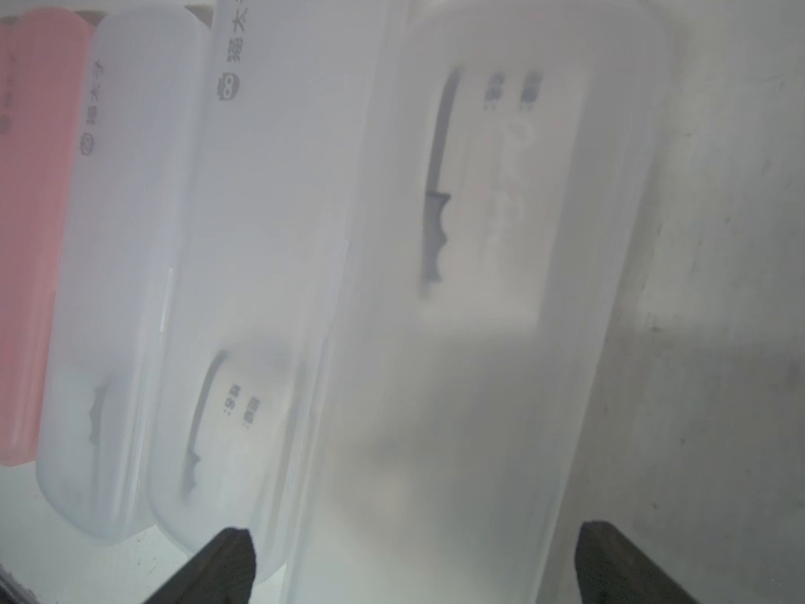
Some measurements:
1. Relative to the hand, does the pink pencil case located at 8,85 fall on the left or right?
Left
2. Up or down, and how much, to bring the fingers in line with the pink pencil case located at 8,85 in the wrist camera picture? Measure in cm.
Up 10.0 centimetres
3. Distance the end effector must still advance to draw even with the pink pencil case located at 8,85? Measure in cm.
17.5 centimetres
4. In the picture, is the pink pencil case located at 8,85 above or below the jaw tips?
Above
